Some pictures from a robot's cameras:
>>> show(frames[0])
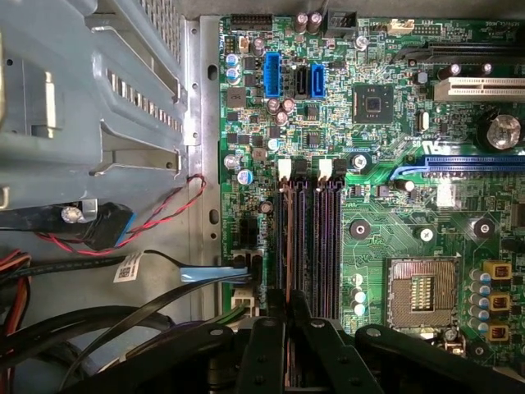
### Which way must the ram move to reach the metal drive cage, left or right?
left

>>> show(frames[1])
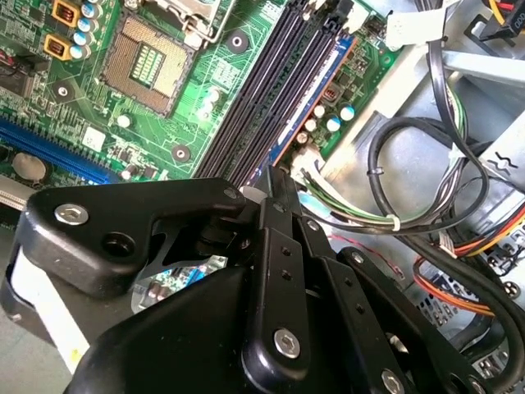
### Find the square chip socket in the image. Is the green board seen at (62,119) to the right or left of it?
left

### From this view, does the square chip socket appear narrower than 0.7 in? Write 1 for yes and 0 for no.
0

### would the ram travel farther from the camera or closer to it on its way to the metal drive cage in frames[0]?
closer

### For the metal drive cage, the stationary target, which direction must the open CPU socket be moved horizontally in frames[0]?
left

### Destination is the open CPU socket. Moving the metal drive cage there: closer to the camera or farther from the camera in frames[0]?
farther

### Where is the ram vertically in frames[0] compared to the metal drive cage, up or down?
down

